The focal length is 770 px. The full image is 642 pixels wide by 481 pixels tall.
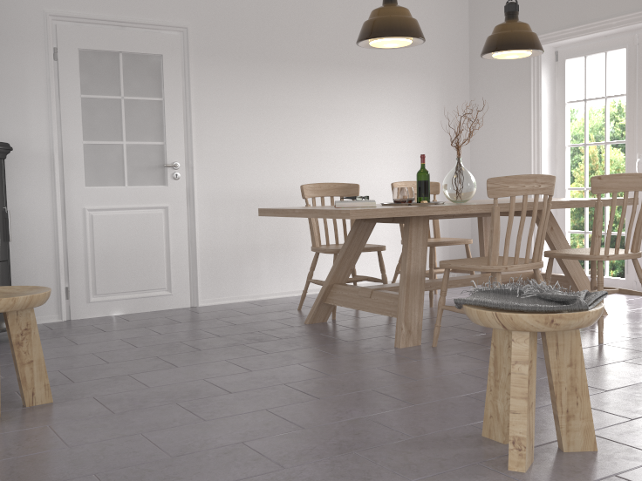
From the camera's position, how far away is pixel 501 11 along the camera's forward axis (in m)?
6.75

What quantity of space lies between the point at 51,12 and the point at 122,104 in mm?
744

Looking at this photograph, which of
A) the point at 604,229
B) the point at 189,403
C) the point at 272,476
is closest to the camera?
the point at 272,476

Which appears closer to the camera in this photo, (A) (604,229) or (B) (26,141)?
(B) (26,141)

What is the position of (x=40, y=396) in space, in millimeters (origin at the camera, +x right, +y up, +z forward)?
(-1152, -643, 3168)

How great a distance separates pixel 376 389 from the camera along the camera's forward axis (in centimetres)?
329

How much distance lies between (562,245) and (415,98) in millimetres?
2356

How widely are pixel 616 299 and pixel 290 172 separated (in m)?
2.64

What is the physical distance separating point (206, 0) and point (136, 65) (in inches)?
29.3

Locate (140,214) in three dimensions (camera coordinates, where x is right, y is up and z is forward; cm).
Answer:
(-129, 18, 554)

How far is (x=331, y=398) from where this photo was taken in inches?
124

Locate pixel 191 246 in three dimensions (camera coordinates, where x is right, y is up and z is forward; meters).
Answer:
(-0.97, -0.04, 5.77)

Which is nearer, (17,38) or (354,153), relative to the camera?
(17,38)

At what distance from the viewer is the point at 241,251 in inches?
235

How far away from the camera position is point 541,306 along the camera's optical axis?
2352 millimetres

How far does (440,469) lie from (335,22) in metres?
4.72

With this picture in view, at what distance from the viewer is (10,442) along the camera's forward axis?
269cm

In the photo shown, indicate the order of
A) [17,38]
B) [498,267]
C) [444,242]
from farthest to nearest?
[444,242], [17,38], [498,267]

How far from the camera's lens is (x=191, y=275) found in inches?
228

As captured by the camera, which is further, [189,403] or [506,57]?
[506,57]

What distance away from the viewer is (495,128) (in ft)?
22.6

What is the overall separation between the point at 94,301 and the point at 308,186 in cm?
169

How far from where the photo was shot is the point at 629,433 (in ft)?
8.61
